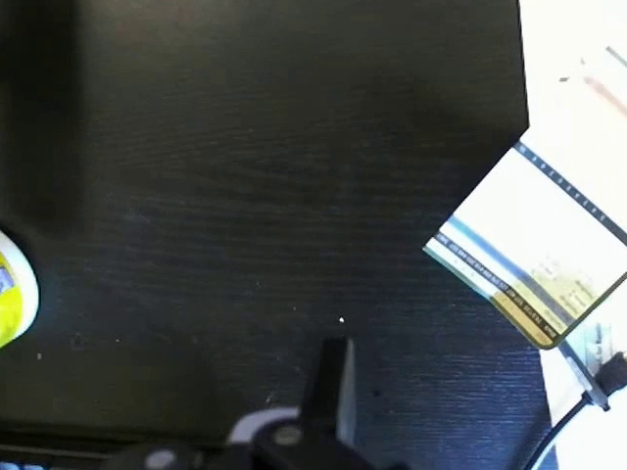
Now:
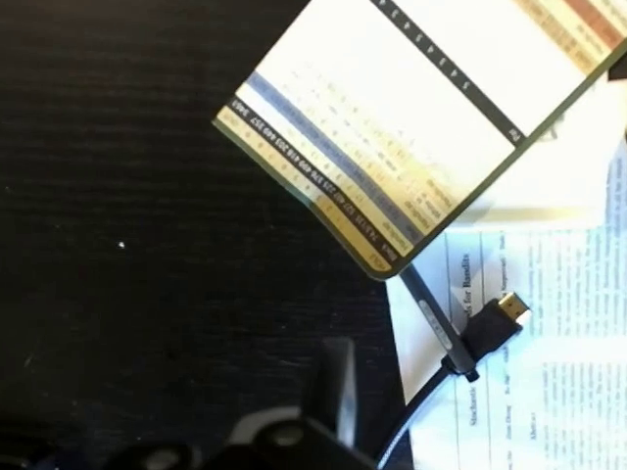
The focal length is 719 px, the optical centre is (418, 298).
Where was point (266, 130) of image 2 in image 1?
[460, 252]
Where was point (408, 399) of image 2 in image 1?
[554, 422]
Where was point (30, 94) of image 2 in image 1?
[278, 221]
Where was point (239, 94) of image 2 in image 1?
[442, 230]
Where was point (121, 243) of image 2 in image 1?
[341, 318]
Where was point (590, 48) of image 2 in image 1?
out of view
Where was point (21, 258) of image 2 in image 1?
[267, 331]
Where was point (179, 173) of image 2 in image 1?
[386, 271]
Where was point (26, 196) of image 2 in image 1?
[273, 289]
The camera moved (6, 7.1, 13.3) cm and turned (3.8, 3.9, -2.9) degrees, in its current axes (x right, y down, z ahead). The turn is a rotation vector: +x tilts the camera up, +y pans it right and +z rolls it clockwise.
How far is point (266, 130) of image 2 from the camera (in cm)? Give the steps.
In image 1: (460, 252)
Lens distortion: small
Without the rotation = (460, 252) rotated by (-3.8, -3.9, 2.9) degrees = (412, 301)
Parallax in y = 301 − 130 = 171 px
Pixels from centre = 301 − 298 = 3 px
Depth = (focal length × move down − pixels from centre × move ahead) / parallax = (719 × 7.1 − 3 × 13.3) / 171 = (5104.9 − 39.9) / 171 = 5065 / 171 = 29.6 cm
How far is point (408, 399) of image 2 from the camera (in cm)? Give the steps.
In image 1: (554, 422)
Lens distortion: small
Without the rotation = (554, 422) rotated by (-3.8, -3.9, 2.9) degrees = (498, 476)
Parallax in x = 498 − 408 = 90 px
Pixels from centre = 498 − 418 = 80 px
Depth = (focal length × move right − pixels from centre × move ahead) / parallax = (719 × 6 − 80 × 13.3) / 90 = (4314 − 1064) / 90 = 3250 / 90 = 36.1 cm
